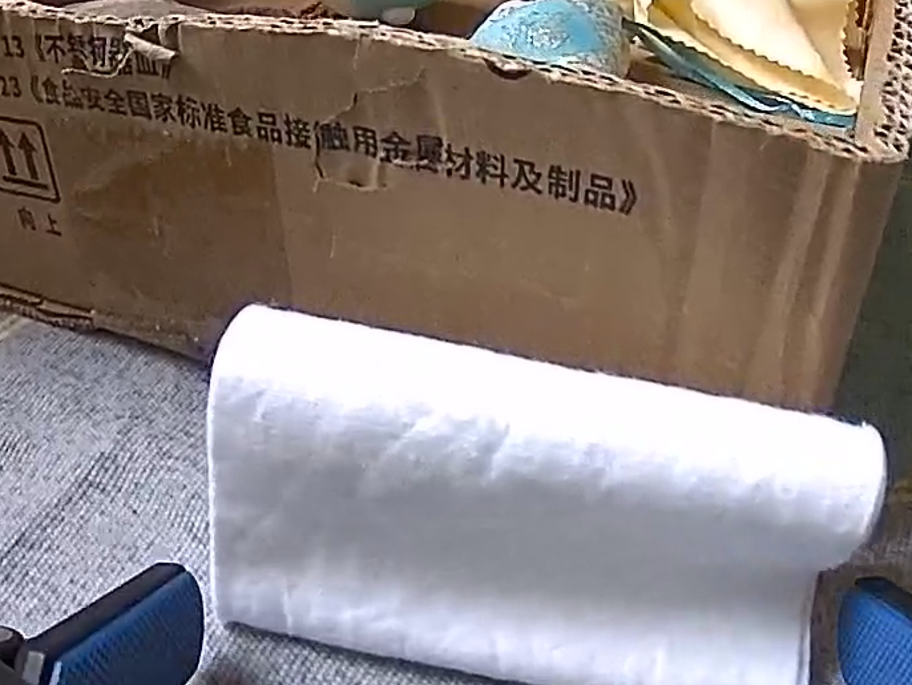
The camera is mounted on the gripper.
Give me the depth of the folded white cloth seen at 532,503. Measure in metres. Approx. 0.136 metres.
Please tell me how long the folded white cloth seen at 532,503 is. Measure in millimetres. Approx. 92 millimetres.
